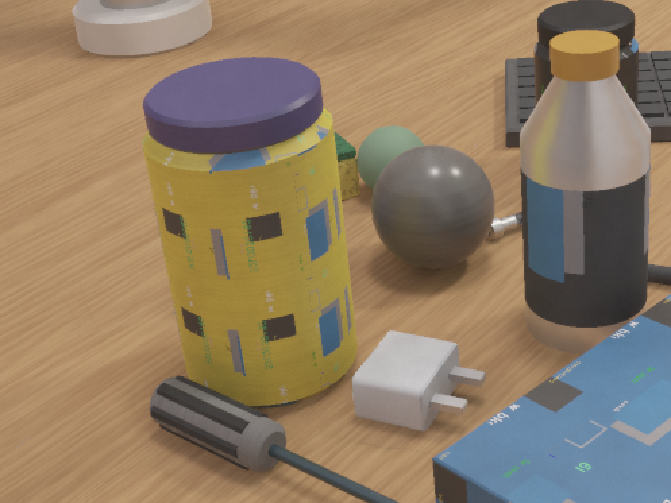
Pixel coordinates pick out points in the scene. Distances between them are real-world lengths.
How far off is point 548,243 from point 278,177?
13.4 cm

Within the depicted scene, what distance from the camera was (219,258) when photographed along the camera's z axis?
52.4 centimetres

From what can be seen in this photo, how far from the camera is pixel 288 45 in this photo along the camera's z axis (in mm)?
1006

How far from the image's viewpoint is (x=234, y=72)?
0.545 metres

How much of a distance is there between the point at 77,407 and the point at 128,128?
0.339 metres

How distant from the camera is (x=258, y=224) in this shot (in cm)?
51.6

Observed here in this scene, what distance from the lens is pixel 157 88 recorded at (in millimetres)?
537

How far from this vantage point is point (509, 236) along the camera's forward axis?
2.254ft

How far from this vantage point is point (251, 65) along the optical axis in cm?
55.1

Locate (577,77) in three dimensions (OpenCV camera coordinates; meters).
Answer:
(0.105, -0.076, 0.527)

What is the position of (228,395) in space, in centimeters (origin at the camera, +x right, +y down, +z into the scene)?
(-4.9, 6.6, 56.3)

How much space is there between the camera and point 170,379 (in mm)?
556
